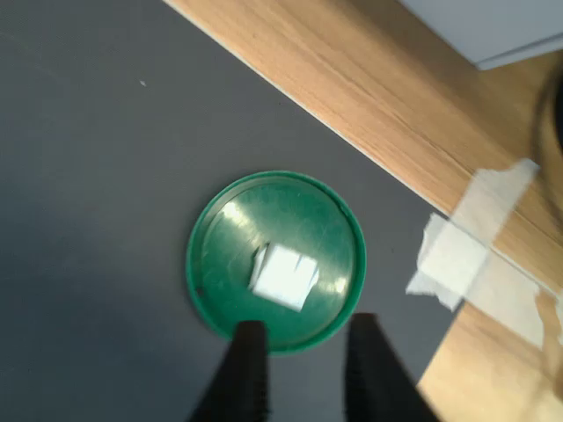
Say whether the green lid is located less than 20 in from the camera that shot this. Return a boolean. true
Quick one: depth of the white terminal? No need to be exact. It's about 10 in away.
